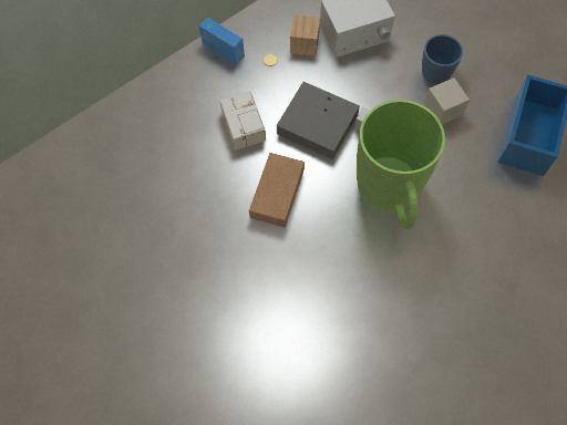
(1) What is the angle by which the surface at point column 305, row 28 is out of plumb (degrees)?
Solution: 90
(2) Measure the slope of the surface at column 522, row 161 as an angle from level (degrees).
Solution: 90
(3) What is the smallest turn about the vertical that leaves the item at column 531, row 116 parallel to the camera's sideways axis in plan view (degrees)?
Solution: 70
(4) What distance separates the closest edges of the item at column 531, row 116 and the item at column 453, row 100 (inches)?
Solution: 2.4
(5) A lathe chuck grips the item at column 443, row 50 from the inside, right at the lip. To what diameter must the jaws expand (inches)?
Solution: 1.8
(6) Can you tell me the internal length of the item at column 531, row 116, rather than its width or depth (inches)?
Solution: 3.9
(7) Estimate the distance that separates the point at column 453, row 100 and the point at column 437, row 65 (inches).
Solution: 2.0
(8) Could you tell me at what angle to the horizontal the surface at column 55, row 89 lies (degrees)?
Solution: 90
